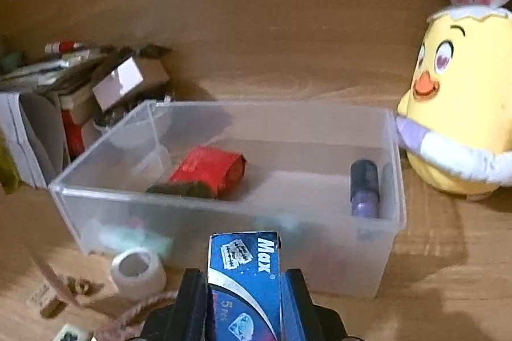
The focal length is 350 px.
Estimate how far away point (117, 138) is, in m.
0.33
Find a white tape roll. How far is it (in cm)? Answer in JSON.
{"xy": [136, 272], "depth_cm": 26.2}
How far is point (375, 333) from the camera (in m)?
0.20
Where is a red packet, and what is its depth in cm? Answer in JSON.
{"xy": [221, 169], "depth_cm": 33.2}
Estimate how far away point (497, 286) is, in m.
0.21
